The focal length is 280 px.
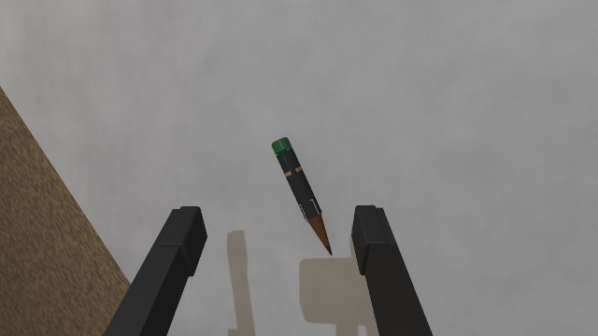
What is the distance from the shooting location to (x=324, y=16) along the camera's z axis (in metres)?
0.179

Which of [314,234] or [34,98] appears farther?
[34,98]

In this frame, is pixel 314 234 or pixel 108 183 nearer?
pixel 314 234

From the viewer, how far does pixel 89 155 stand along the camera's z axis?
0.265 metres

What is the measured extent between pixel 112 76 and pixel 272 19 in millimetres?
156

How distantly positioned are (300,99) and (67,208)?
189.4cm

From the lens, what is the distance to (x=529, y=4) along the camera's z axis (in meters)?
0.145

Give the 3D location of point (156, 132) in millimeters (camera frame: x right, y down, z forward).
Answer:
(-120, -30, 235)

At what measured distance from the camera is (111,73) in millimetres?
244

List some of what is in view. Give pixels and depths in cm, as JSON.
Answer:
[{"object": "marker", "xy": [301, 189], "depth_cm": 18.5}]

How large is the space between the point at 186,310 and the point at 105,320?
1792 millimetres

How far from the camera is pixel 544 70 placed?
146 mm

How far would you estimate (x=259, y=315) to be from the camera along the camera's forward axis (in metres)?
0.222

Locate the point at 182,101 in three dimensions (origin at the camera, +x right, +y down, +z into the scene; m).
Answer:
(-0.093, -0.053, 0.223)

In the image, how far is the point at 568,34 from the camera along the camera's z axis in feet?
0.463

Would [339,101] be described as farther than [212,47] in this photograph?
No

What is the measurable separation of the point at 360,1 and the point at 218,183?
0.527 feet

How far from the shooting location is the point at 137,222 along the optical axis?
254mm
